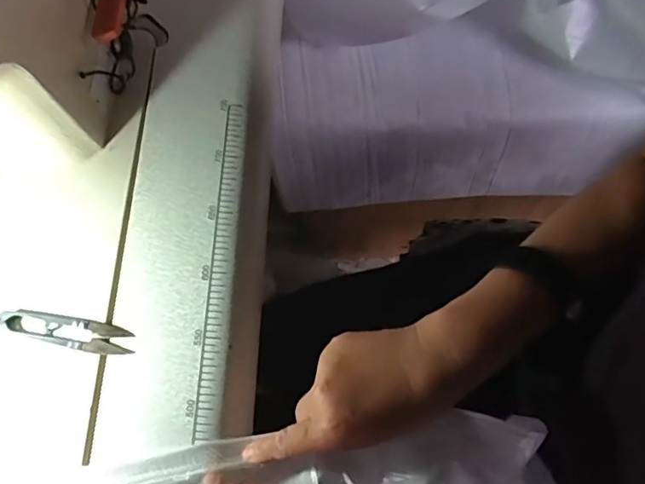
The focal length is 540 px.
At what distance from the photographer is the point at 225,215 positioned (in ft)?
1.454

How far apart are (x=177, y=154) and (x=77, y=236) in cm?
10.6

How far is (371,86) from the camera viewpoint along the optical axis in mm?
687

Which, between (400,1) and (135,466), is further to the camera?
(400,1)

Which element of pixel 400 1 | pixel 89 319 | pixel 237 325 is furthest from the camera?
pixel 400 1

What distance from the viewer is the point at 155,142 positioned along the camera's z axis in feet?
1.527

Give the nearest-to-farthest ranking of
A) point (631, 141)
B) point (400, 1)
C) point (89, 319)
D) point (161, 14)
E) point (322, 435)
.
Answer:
1. point (322, 435)
2. point (89, 319)
3. point (161, 14)
4. point (400, 1)
5. point (631, 141)

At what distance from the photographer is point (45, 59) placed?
385mm

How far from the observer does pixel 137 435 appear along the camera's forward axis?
0.386 m

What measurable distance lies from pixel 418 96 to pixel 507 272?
37.1cm

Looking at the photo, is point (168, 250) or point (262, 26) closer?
point (168, 250)

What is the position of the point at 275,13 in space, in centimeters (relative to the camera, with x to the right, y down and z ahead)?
(-4.7, -23.0, 54.9)

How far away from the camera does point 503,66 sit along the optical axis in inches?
26.77

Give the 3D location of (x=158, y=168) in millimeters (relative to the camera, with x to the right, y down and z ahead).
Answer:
(-138, -62, 459)

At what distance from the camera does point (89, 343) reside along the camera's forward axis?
408mm

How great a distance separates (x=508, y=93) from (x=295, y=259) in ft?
2.104

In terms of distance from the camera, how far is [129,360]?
40.6 centimetres

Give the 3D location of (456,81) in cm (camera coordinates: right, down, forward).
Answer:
(16.7, -20.1, 68.3)

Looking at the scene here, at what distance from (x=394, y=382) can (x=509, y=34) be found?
0.510 m

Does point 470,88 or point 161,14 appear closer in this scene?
point 161,14

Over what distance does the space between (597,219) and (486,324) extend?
11.6 cm

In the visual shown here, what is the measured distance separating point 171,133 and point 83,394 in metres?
0.222

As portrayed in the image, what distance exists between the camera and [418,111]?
0.691m
